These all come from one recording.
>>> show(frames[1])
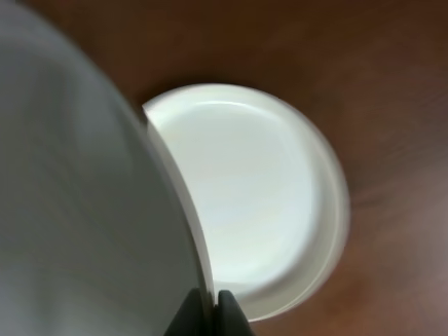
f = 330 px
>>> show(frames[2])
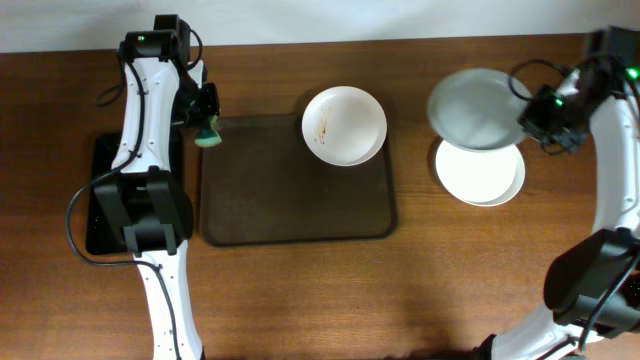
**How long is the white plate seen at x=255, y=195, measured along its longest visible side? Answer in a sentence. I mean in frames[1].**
That's around 18.5 cm.

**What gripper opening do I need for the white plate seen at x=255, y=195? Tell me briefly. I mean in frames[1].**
Approximately 11.7 cm.

